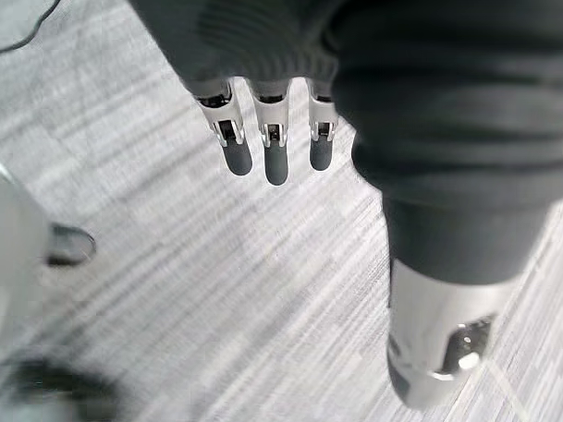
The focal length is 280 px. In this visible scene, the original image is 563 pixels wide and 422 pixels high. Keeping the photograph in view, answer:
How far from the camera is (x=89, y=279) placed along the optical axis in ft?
1.462

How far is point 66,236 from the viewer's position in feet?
1.446

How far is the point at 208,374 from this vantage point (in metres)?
0.501

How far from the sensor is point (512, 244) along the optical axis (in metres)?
0.042

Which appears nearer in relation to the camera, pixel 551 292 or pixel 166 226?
pixel 166 226

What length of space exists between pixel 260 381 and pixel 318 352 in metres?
0.139

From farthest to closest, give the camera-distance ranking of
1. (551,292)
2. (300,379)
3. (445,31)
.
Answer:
(551,292)
(300,379)
(445,31)

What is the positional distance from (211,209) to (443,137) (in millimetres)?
522

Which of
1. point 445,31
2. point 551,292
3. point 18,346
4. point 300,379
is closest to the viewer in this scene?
point 445,31

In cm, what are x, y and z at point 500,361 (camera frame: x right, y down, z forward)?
(75.8, 52.1, 93.1)

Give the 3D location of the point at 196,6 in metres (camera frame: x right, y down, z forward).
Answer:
(-0.016, -0.037, 0.053)

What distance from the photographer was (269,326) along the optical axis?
55.7 centimetres

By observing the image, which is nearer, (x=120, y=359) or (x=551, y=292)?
(x=120, y=359)

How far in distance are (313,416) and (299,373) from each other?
0.104 meters

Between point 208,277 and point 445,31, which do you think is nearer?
point 445,31

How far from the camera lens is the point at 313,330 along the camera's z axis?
599 mm

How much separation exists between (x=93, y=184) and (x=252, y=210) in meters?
0.272

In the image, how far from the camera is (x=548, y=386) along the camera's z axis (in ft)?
3.633

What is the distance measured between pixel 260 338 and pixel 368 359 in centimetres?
29.4

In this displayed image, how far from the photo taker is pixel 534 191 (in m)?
0.035

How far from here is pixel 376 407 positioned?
65.8 centimetres

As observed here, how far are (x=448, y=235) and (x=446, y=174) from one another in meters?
0.012

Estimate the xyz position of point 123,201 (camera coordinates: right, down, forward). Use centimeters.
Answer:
(-26.7, -1.5, 48.0)
